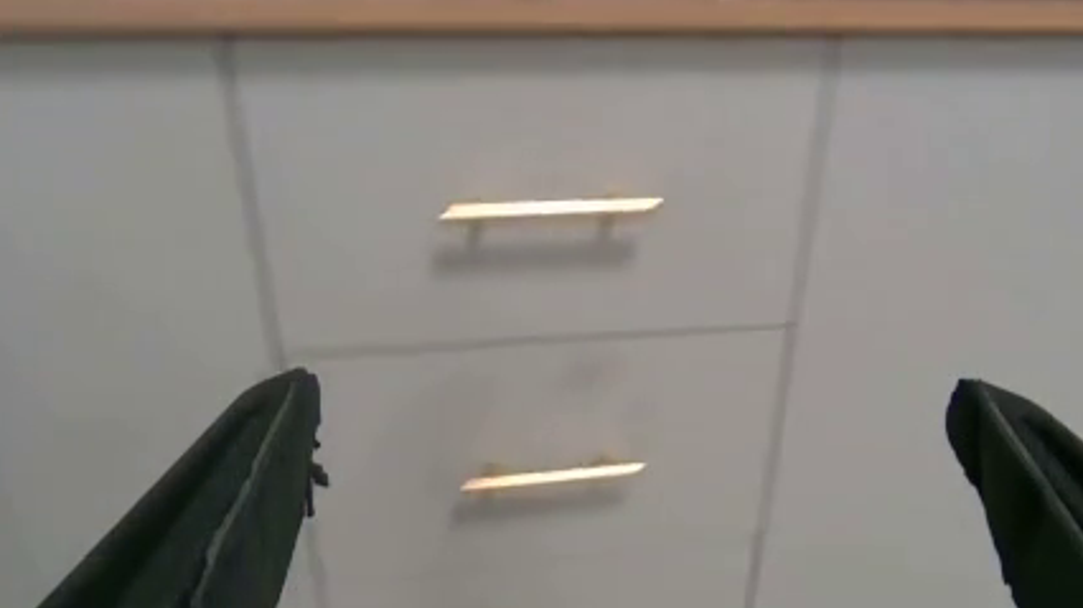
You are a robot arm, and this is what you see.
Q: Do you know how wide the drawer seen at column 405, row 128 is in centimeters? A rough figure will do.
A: 21 centimetres
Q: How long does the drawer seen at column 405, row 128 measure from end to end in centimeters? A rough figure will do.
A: 40 centimetres
